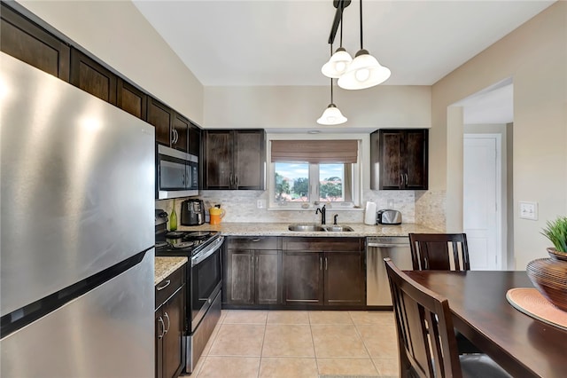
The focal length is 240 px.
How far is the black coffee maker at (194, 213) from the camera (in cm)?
301.4
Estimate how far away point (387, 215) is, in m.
3.180
